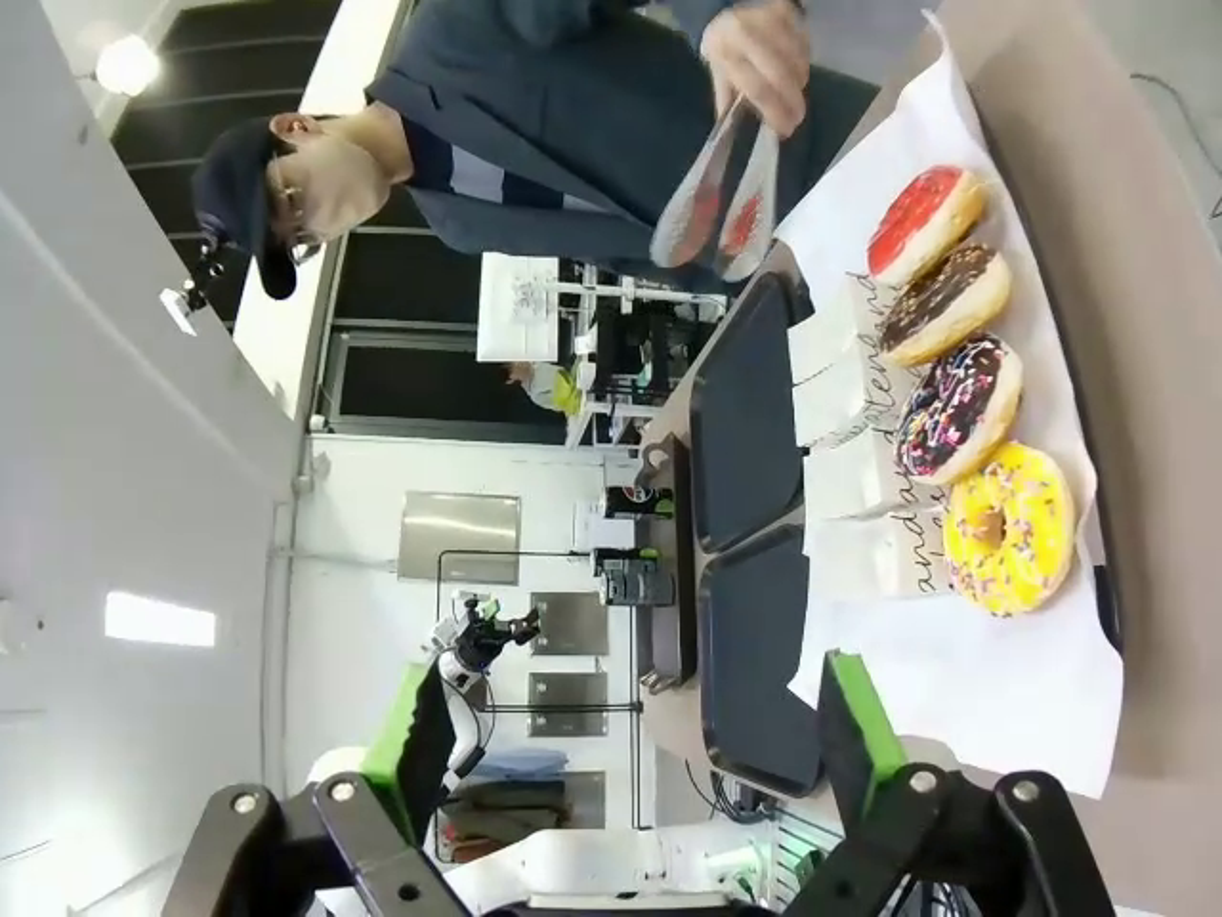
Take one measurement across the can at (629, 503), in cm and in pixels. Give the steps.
Physical span ≈ 11.6 cm
Opposite edges: (600, 503), (673, 503)
Span in the image = 673 - 600 = 73 px
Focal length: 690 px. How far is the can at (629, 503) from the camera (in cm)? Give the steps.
Distance from the camera = focal length · physical span / span in the image = 690 · 11.6 / 73 = 109.6 cm
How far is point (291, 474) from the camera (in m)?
3.595
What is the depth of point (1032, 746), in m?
0.299
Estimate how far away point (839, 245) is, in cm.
52.6
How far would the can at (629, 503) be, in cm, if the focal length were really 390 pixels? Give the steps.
Distance from the camera = focal length · physical span / span in the image = 390 · 11.6 / 73 = 62.0 cm
